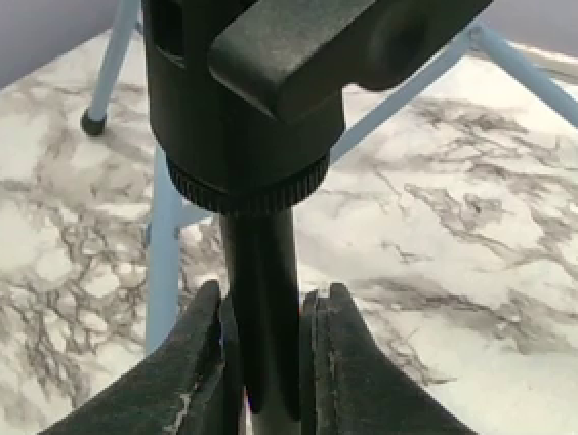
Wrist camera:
Depth-wise, point (519, 419) or point (214, 3): which comes first? That's point (214, 3).
Does the gap between the lens and point (474, 230) exceed 39 centimeters? yes
Quick one: depth of point (181, 208)? Point (181, 208) sits about 34.5 centimeters away.
